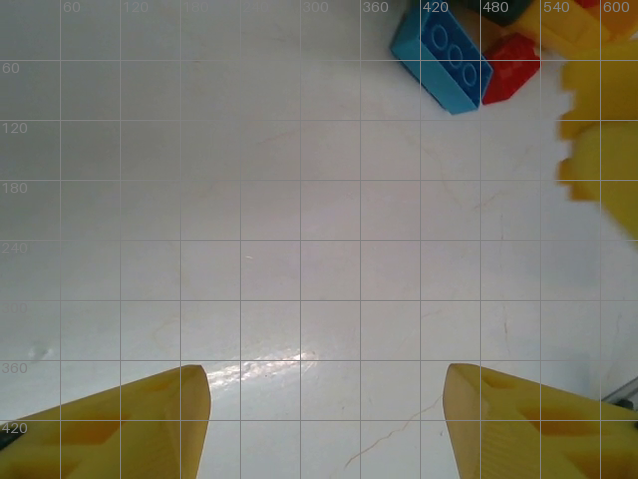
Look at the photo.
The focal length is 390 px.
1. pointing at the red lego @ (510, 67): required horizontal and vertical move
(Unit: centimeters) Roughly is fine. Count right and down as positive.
[13, -6]
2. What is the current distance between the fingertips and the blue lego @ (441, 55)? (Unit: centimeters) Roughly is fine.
20
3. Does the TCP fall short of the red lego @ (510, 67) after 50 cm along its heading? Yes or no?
no
